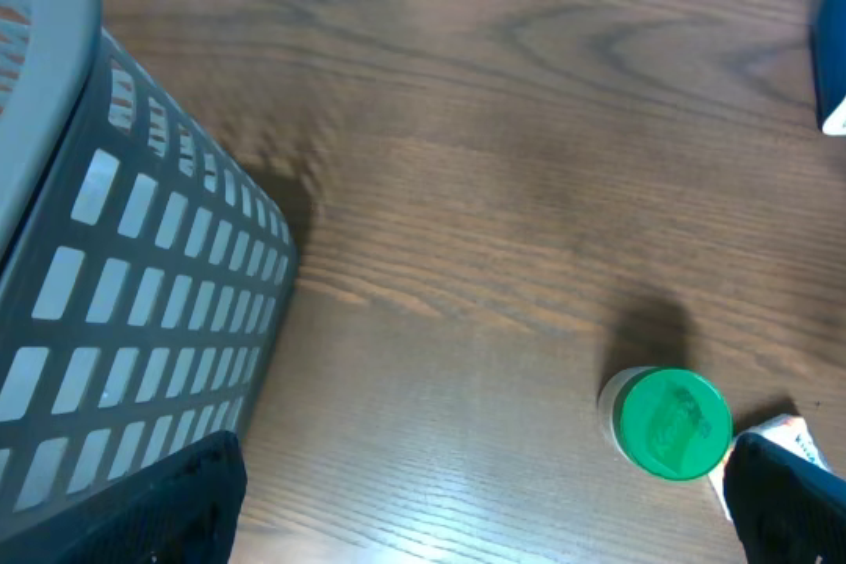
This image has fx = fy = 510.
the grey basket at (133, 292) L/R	left
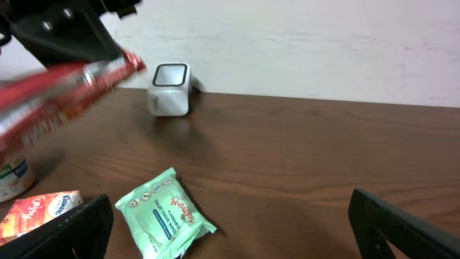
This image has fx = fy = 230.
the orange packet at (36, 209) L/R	left
